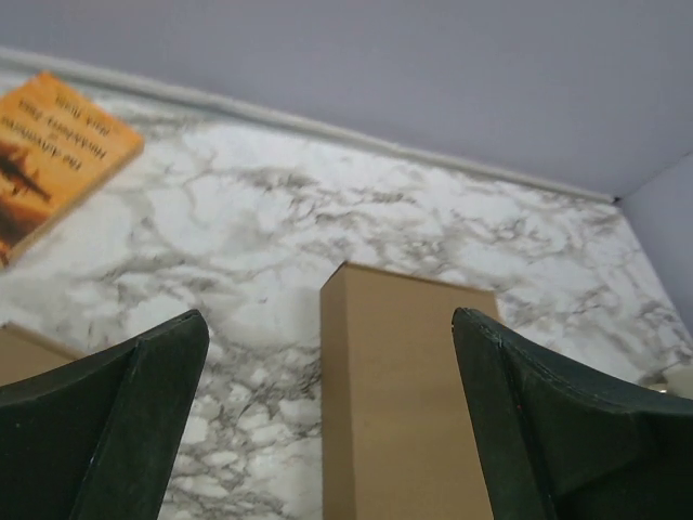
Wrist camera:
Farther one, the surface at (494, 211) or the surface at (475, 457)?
The surface at (494, 211)
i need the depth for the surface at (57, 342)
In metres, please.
Approx. 0.292 m
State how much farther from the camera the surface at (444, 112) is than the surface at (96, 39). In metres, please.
Approx. 0.166 m
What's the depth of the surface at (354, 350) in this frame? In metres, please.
Approx. 0.355 m
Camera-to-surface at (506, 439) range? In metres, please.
Approx. 0.103 m
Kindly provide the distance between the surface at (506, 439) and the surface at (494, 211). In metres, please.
Approx. 0.589 m
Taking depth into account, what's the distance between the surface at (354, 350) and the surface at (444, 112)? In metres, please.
Approx. 0.399 m
